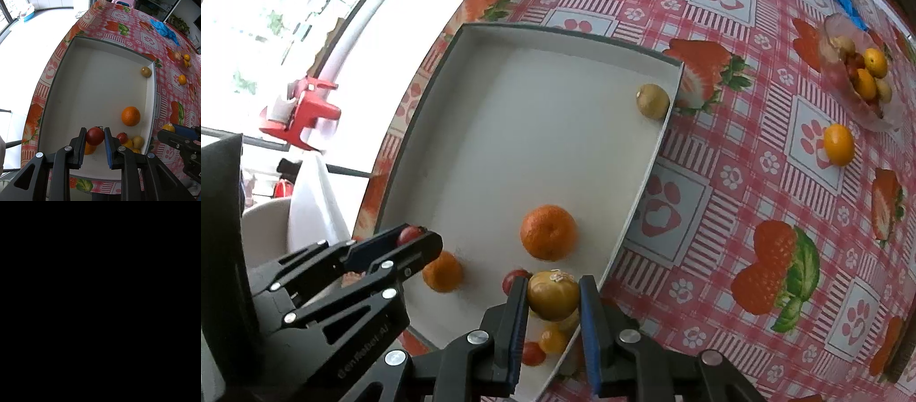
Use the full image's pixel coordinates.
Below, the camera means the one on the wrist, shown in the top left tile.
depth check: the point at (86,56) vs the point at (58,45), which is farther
the point at (86,56)
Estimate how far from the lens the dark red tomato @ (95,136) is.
approximately 11.1 cm
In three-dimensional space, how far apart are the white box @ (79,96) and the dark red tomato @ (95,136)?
approximately 11.1 cm
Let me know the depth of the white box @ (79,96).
approximately 20.0 cm
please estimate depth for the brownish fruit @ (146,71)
approximately 21.7 cm
